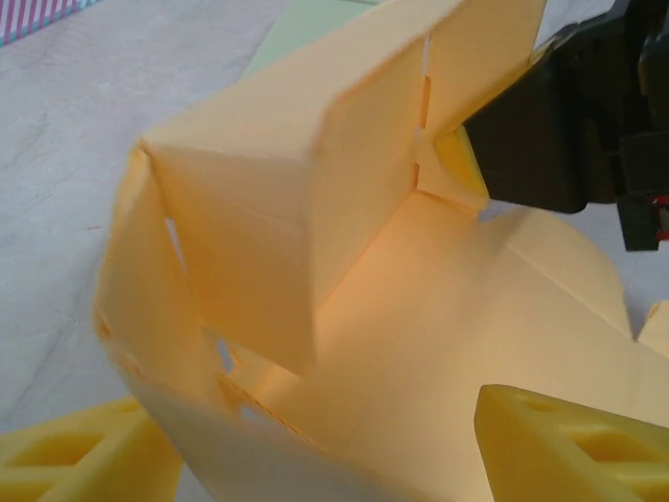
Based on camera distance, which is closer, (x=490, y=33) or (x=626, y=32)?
(x=626, y=32)

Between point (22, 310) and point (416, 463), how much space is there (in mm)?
257

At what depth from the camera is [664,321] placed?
0.219m

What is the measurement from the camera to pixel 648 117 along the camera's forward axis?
0.406ft

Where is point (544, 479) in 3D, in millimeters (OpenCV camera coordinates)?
(35, 37, 66)

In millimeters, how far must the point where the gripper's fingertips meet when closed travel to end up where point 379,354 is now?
135

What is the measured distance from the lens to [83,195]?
30.4 cm

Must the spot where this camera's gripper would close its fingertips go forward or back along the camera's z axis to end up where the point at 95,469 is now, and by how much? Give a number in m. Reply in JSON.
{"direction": "back", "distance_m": 0.033}

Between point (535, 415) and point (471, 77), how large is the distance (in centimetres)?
14.7

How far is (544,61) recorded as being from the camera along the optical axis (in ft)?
0.449

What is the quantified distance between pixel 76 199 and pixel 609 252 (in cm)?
37.2

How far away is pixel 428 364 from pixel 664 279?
16.1cm

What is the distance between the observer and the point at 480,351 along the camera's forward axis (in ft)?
0.737

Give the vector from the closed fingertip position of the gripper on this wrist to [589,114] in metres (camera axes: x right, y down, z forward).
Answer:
(0.090, -0.083, 0.048)

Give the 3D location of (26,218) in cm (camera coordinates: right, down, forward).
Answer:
(-22.0, -2.5, 29.6)

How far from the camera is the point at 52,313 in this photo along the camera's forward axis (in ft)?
0.850

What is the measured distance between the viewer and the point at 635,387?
0.710ft

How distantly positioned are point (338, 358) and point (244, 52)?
0.296 metres

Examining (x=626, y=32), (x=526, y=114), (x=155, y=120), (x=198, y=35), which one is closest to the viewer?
(x=626, y=32)

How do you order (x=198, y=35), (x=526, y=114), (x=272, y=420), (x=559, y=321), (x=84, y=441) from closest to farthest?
(x=84, y=441) < (x=526, y=114) < (x=272, y=420) < (x=559, y=321) < (x=198, y=35)

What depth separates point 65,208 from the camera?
29.8 centimetres

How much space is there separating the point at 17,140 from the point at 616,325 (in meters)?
0.454

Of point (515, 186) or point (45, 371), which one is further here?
point (45, 371)

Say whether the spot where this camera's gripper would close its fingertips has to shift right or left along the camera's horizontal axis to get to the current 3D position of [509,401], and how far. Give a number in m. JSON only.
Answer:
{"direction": "right", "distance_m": 0.034}

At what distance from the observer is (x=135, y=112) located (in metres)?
0.343

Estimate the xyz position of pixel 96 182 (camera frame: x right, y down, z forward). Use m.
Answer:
(-0.176, -0.053, 0.309)
